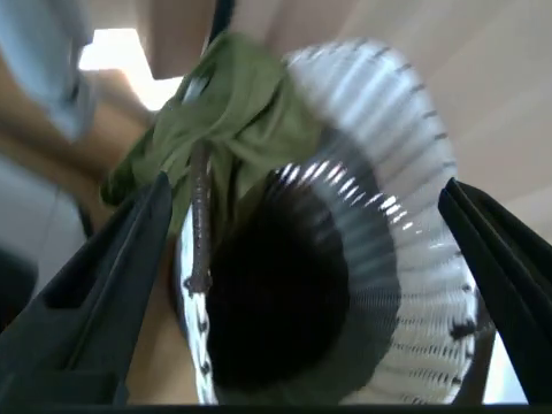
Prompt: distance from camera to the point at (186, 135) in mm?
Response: 317

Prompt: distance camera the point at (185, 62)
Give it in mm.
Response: 744

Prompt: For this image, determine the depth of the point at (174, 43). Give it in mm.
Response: 690

